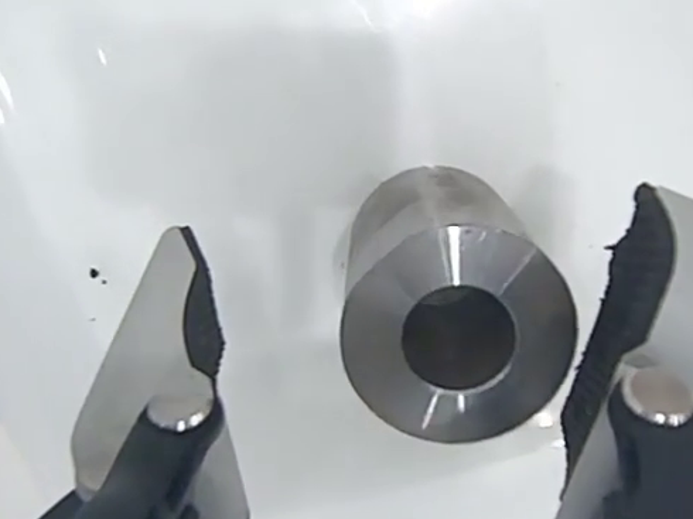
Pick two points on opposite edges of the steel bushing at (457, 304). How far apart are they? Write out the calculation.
Physical span ~ 3.6 cm
Edges: (344, 304), (573, 304)
Span in the image = 573 - 344 = 229 px
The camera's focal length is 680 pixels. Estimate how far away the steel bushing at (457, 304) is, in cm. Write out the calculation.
Depth = focal length * physical span / span in the image = 680 * 3.6 / 229 = 10.7 cm
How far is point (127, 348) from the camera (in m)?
0.096
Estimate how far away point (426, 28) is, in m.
0.139
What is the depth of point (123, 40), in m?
0.140
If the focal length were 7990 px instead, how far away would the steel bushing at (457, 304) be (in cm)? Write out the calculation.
Depth = focal length * physical span / span in the image = 7990 * 3.6 / 229 = 125.6 cm
